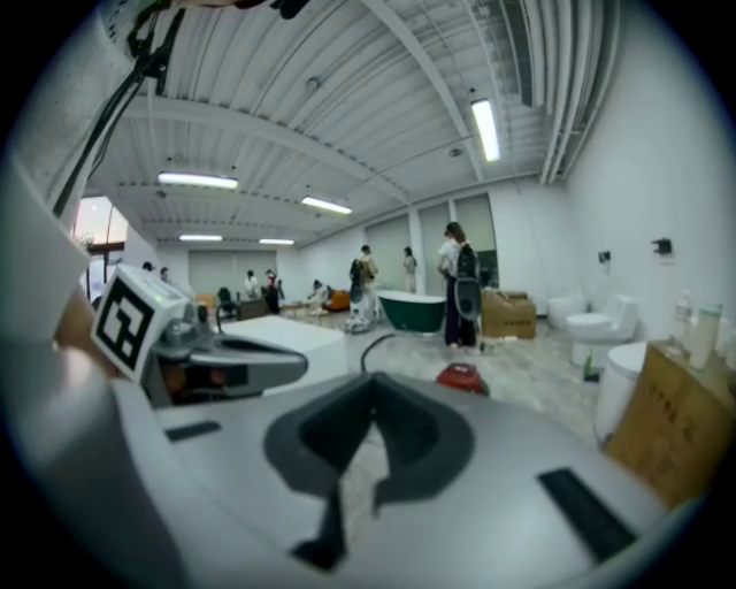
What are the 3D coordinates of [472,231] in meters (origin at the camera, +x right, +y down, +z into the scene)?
(2.149, -1.250, 3.361)

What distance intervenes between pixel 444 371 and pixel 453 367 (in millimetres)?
61

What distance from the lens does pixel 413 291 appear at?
4106 millimetres

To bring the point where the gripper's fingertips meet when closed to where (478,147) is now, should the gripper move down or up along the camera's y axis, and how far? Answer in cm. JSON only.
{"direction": "up", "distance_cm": 233.0}

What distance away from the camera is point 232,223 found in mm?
4079

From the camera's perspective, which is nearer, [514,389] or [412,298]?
[514,389]

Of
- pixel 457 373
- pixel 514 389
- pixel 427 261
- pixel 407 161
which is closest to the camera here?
pixel 457 373

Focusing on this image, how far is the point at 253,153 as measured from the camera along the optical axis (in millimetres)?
1848

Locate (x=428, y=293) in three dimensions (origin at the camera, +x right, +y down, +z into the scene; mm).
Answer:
(1367, 115, 4163)

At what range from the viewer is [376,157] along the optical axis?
7.988 feet

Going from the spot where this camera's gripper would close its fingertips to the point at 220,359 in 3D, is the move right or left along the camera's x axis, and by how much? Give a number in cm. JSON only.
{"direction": "left", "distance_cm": 11.1}

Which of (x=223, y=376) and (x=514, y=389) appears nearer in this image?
(x=223, y=376)

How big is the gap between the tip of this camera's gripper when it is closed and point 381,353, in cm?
215.0

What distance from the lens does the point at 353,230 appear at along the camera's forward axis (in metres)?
5.34

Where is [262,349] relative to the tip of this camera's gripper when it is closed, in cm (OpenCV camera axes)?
(-11.2, 1.2, 5.7)

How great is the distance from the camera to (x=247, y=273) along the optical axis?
494.1 centimetres

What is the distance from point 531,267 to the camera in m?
2.56

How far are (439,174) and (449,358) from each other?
3.32 m

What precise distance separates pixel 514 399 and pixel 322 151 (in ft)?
11.35

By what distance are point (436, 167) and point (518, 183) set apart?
5.693 ft

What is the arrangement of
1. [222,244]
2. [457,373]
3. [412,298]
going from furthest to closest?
[222,244]
[412,298]
[457,373]

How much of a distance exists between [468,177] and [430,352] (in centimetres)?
350.8

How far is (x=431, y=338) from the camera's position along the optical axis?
248.2 centimetres

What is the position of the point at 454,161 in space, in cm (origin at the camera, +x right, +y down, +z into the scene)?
(146.7, -229.7, 252.2)

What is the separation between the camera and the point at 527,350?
62.27 inches

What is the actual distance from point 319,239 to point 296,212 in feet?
8.39

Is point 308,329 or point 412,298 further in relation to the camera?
point 412,298
